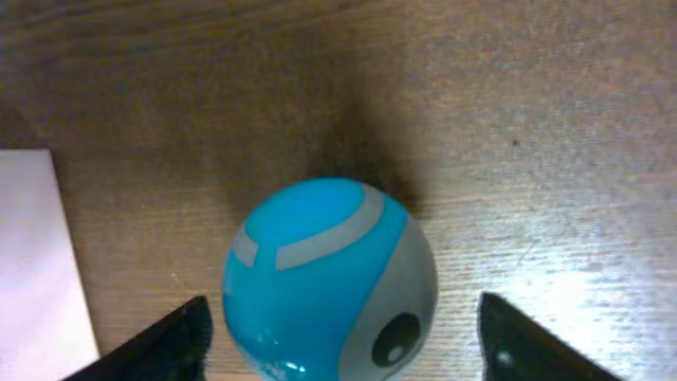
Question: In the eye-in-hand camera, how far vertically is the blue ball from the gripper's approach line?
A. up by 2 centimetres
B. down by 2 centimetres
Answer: A.

